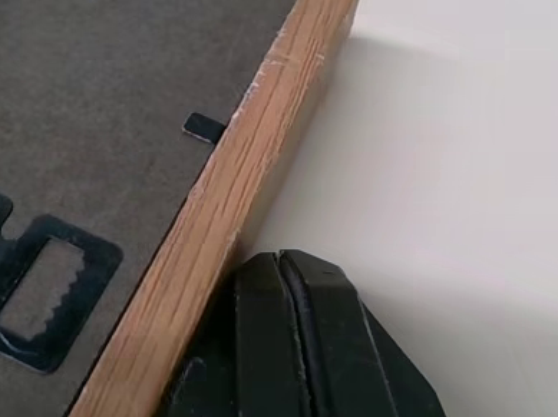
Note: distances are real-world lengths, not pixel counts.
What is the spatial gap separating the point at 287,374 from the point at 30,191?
0.05 metres

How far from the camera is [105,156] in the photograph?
90mm

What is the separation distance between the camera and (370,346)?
0.221 feet

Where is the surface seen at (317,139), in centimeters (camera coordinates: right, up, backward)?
(0.8, 1.5, -12.3)

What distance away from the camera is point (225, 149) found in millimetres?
91

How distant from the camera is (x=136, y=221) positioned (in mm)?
85

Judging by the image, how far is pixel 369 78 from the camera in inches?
5.24

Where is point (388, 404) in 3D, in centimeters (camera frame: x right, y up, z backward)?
(1.2, -2.1, -6.1)

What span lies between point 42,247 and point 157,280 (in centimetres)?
1.9

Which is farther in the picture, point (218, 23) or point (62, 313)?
point (218, 23)

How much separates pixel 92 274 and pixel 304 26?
0.199 ft

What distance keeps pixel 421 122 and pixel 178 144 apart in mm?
60

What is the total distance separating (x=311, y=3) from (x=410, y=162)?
39 mm

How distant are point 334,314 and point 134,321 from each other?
27 millimetres

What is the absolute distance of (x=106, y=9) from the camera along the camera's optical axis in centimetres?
10.7

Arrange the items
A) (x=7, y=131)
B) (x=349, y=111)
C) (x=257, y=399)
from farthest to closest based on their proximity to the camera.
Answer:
(x=349, y=111) → (x=7, y=131) → (x=257, y=399)

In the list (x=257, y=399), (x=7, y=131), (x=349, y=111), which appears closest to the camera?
(x=257, y=399)

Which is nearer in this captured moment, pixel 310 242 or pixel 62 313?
pixel 62 313

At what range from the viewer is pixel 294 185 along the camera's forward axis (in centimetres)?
11.7

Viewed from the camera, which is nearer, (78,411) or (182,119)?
(78,411)

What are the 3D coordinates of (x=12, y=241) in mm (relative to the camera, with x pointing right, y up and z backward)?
(-40, -5, -81)

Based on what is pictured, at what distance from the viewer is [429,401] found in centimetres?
6.5

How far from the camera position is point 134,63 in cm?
10.0
